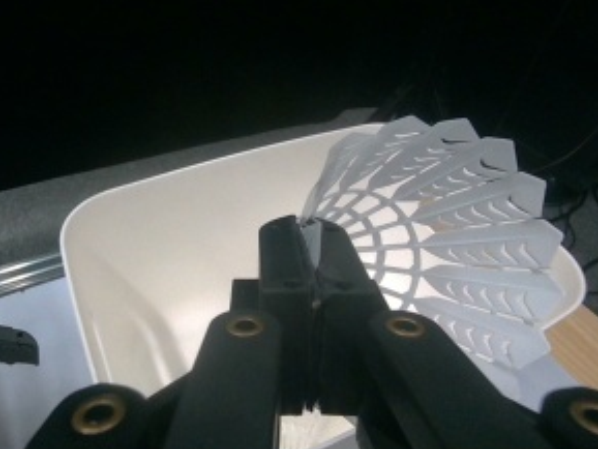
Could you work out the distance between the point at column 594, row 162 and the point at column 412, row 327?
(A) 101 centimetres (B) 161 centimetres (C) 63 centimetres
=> B
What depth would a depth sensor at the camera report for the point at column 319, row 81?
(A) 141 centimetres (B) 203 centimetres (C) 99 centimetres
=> A
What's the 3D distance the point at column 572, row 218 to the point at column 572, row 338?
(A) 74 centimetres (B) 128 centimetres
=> B
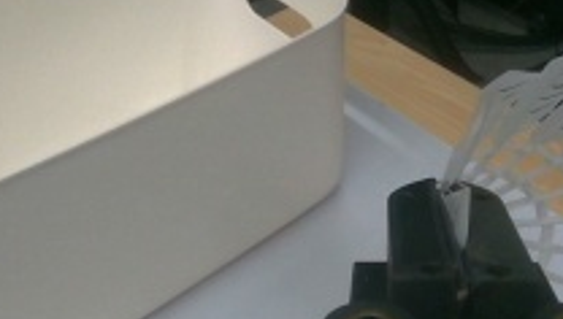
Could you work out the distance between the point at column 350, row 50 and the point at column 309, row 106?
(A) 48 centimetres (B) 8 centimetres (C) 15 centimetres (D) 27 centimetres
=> D
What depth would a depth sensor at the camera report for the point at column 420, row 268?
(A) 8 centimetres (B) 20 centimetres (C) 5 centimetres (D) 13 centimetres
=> A
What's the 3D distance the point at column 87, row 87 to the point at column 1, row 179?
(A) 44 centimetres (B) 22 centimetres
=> B
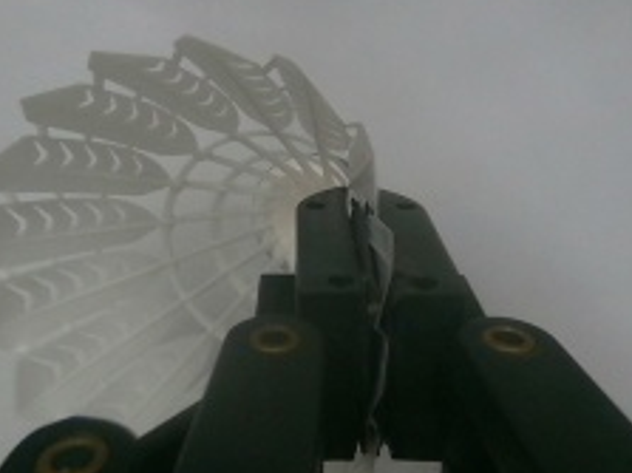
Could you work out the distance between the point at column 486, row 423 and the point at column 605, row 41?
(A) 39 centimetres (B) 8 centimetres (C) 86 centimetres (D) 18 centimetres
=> D
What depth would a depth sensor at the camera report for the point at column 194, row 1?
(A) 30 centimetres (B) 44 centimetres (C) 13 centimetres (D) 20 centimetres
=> D
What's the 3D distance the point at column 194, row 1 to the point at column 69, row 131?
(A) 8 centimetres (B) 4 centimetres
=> A
